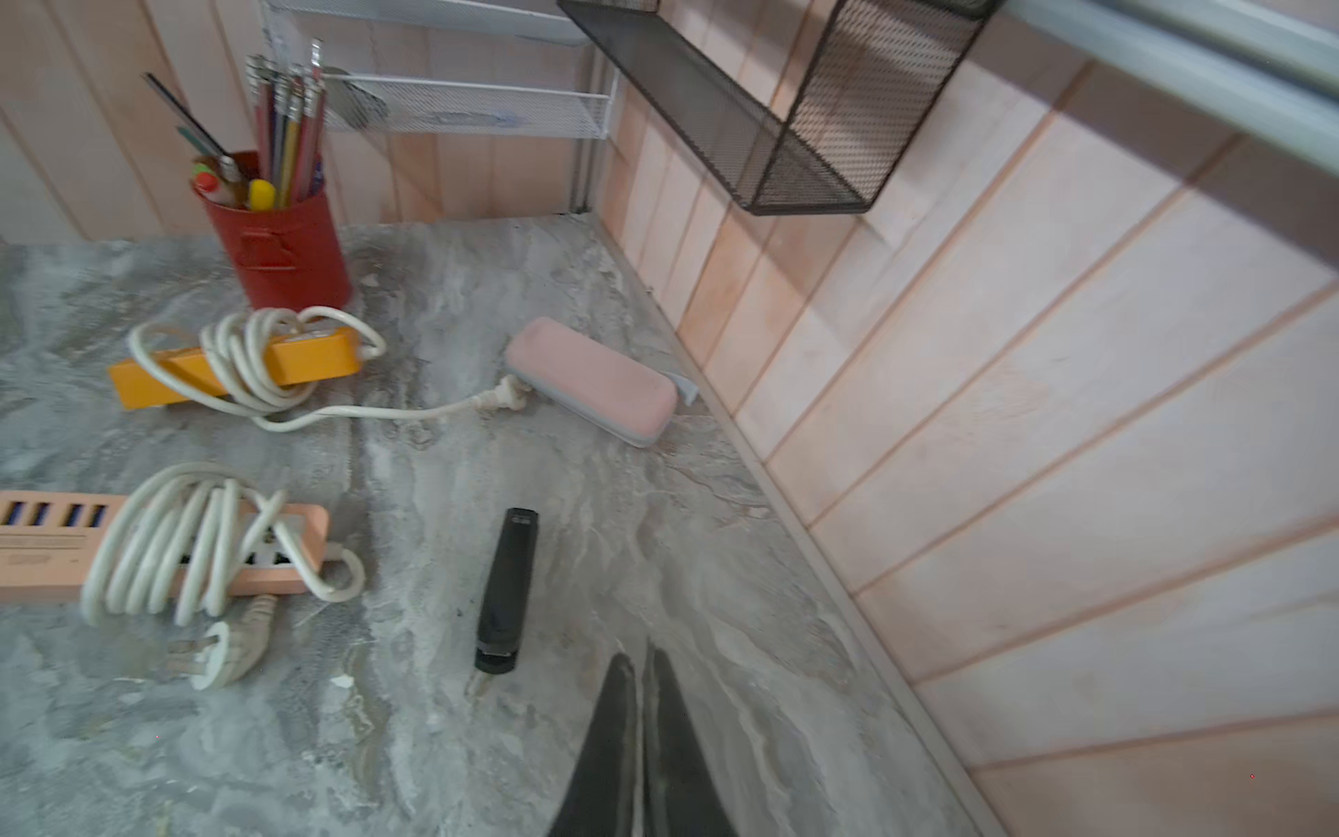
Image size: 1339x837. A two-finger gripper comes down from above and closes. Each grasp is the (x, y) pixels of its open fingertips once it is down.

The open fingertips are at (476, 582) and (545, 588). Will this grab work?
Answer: Yes

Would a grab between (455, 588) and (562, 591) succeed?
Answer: Yes

